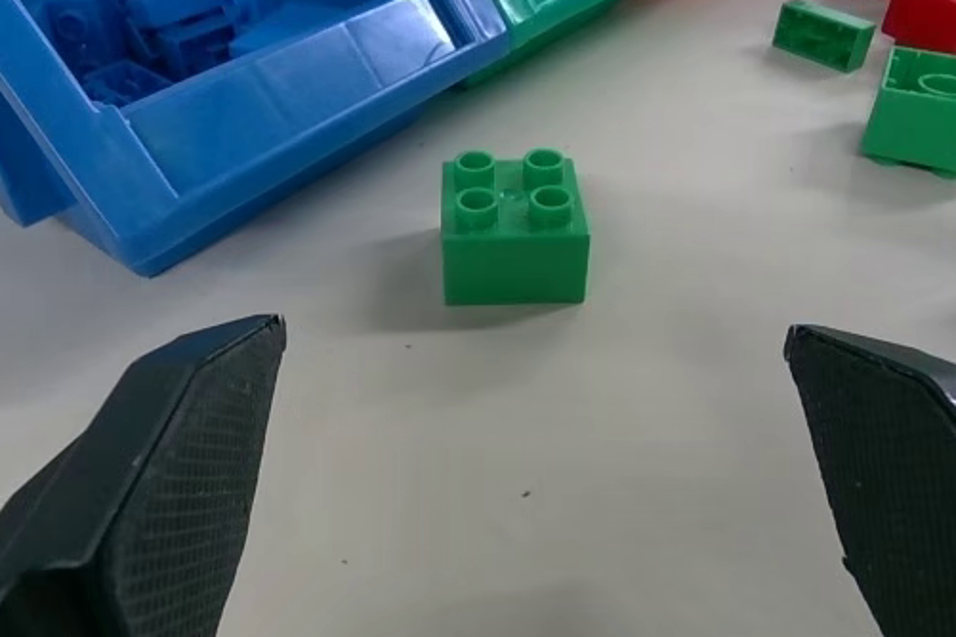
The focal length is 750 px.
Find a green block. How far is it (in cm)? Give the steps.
Location: (516, 224)
Opposite edges: (441, 226), (588, 226)
Size in the image = 588 - 441 = 147 px
Real size ≈ 3.1 cm
Distance from the camera = focal length · real size / size in the image = 750 · 3.1 / 147 = 15.8 cm
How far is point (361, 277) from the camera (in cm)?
18.0
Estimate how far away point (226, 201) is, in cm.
15.3
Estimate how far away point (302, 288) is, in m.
0.18
